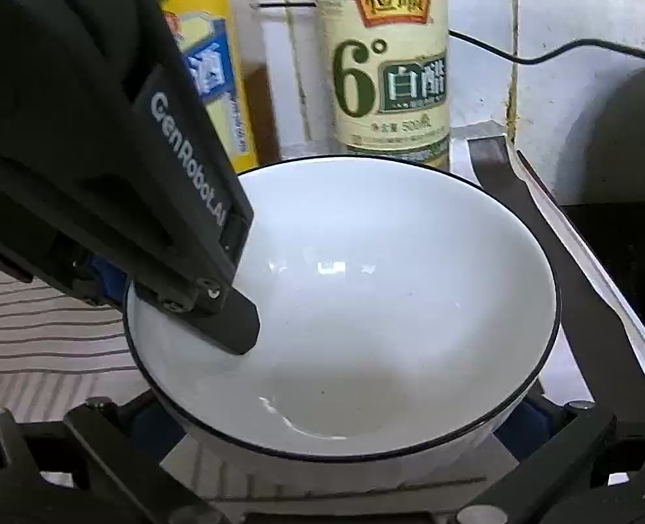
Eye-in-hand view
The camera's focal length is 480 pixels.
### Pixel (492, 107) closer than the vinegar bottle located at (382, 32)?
no

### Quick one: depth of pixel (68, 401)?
190 millimeters

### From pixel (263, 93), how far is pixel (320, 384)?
176 millimeters

